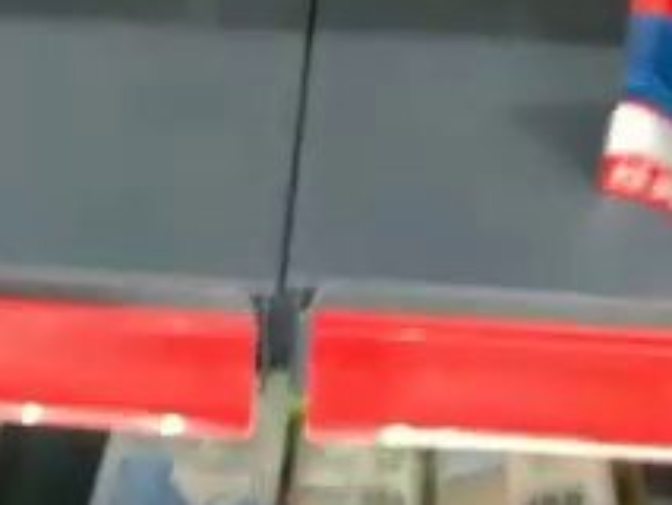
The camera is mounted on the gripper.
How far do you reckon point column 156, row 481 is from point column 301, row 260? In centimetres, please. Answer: 39.6
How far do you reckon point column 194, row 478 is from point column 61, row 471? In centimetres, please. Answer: 10.5
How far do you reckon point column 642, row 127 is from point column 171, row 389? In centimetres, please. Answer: 16.3
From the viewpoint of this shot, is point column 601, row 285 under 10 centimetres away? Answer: No
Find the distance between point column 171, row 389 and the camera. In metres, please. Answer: 0.317
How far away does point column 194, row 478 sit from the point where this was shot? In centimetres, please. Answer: 67.4
